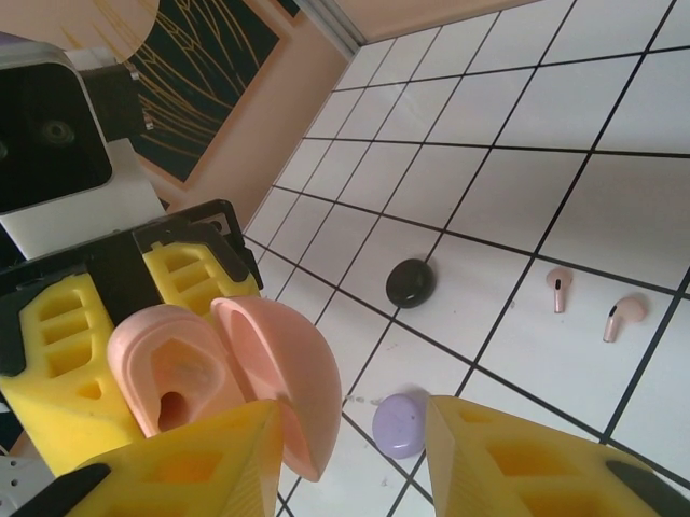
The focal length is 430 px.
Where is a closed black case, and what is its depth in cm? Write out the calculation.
Location: (410, 282)
Edges: (391, 302), (428, 265)
Size in pixels = √((428 − 391)² + (302 − 265)²) = 52 px
Physical size ≈ 4.9 cm
Depth = focal length × physical size / size in pixels = 430 × 4.9 / 52 = 40.5 cm
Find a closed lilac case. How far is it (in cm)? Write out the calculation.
Location: (401, 423)
Edges: (398, 394), (398, 458)
Size in pixels = 458 − 394 = 64 px
Physical size ≈ 4.8 cm
Depth = focal length × physical size / size in pixels = 430 × 4.8 / 64 = 32.2 cm
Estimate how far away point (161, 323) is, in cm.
8.6
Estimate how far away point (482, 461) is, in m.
0.064
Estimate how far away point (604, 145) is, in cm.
34.3
